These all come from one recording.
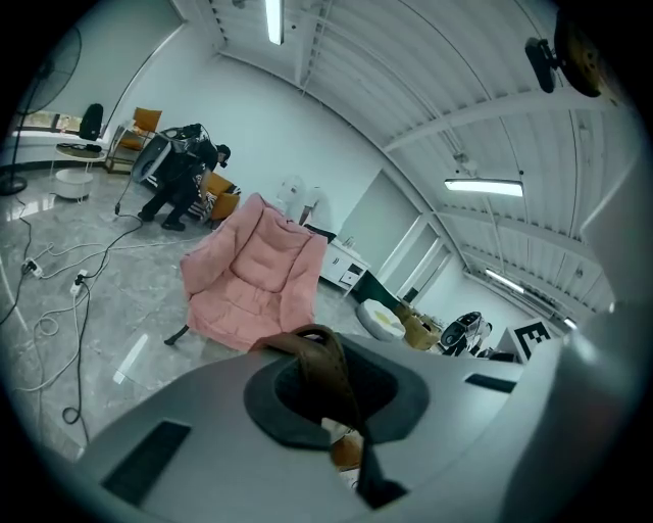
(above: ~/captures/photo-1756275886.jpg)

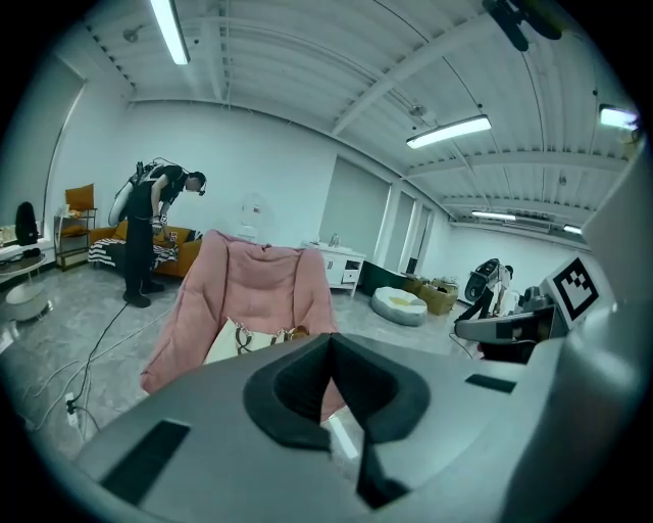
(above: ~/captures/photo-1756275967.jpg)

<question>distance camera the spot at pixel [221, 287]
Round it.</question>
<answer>Somewhere near 0.6 m.</answer>
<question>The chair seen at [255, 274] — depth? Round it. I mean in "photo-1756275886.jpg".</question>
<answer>Approximately 0.9 m.</answer>
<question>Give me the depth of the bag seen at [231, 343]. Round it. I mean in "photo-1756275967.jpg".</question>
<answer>The camera is 0.5 m from the bag seen at [231, 343].</answer>
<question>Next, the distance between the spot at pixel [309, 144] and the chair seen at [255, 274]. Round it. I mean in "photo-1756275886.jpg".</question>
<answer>I get 2.4 m.</answer>
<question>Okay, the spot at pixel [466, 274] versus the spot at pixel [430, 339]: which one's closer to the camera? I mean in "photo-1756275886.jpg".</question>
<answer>The spot at pixel [430, 339] sits closer.</answer>
